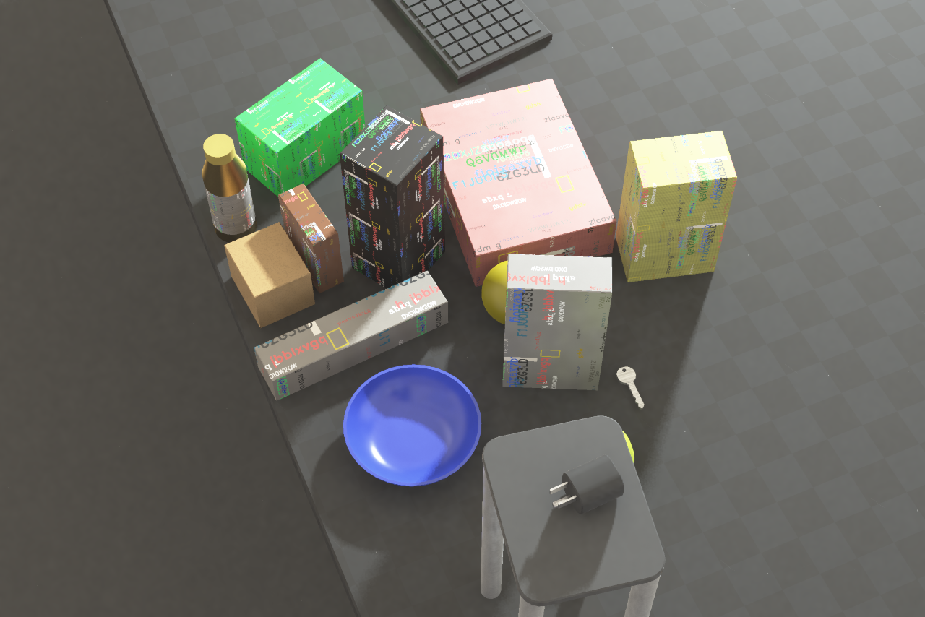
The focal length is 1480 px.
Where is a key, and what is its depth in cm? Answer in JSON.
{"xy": [629, 381], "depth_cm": 146.5}
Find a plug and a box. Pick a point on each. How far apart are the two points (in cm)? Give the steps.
Plug: pixel (590, 485), depth ~ 108.2 cm
Box: pixel (394, 198), depth ~ 138.7 cm
Offset in the image plane ~ 28.2 cm
Depth offset = 138.7 - 108.2 = 30.5 cm
Distance = sqrt(offset in the image plane**2 + depth offset**2) = sqrt(28.2**2 + 30.5**2) = 41.5 cm
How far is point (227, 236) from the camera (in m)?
1.555
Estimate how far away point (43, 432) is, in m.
2.159
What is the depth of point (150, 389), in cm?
219.9
